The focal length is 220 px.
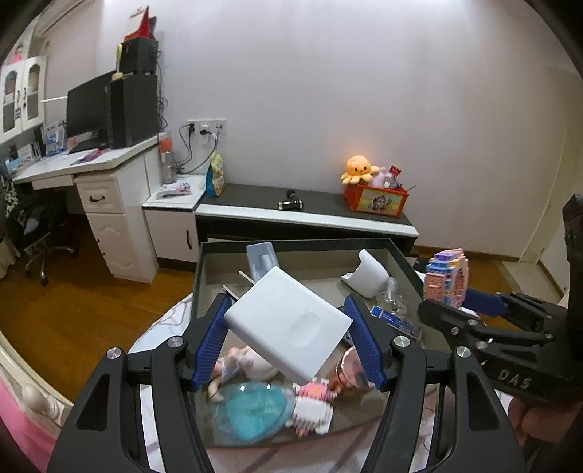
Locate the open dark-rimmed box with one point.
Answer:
(199, 277)

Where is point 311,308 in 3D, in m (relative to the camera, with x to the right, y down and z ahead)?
(0.012, 0.032, 0.099)

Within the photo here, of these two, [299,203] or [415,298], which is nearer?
[415,298]

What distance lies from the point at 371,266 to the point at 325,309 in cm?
20.1

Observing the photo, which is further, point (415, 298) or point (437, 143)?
point (437, 143)

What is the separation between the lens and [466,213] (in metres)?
1.399

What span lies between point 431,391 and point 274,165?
1.260 metres

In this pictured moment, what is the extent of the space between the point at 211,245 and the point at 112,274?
4.270 ft

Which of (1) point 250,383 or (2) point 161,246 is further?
(2) point 161,246

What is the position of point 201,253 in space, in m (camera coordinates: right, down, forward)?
(-0.102, 0.017, 0.258)

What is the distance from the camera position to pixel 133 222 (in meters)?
0.904

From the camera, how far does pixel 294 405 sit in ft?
0.507

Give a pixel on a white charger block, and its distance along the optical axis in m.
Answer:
(288,328), 0.092 m

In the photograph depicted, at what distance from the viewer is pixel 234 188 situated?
123.7 cm

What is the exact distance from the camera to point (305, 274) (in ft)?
1.039

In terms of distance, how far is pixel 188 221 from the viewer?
1.022 m

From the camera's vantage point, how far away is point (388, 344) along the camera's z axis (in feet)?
0.237

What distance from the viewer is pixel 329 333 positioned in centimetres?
9.2

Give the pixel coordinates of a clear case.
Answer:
(261, 260)

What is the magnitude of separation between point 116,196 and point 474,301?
3.683 ft
